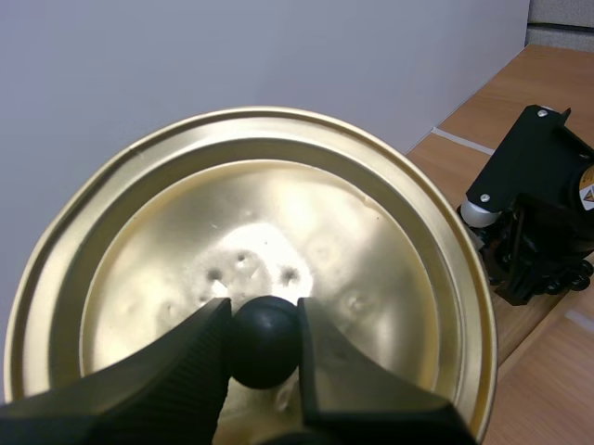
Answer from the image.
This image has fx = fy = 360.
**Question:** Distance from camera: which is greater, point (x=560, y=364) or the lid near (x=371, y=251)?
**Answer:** point (x=560, y=364)

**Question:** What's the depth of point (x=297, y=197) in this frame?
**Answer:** 14.7 cm

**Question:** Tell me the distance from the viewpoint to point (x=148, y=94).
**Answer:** 32.0 cm

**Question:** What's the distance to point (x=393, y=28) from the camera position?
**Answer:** 45.6 cm

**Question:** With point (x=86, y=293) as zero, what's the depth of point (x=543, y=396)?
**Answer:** 20.7 cm

